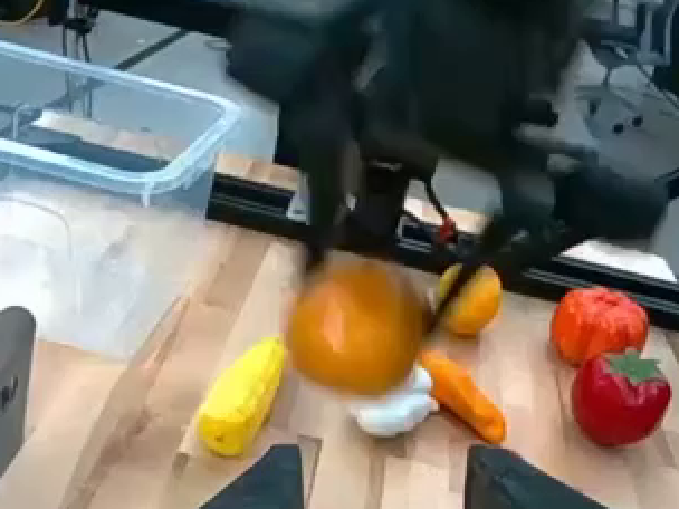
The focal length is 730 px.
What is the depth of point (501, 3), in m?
0.27
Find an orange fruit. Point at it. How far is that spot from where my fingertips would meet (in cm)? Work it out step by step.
Where the fingertips would meet: pixel (388, 475), depth ≈ 11.0 cm
Orange fruit: pixel (356, 318), depth ≈ 29.5 cm
Ahead = object depth − fingertip depth = 29.5 − 11.0 = 18.5 cm
Right of the fingertips ≈ 0.4 cm
Down from the fingertips ≈ -3.1 cm
Total distance = √(ahead² + right² + down²) = √(18.5² + 0.4² + (-3.1)²) = 18.8 cm
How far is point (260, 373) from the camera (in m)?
0.48
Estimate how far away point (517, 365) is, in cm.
61.1
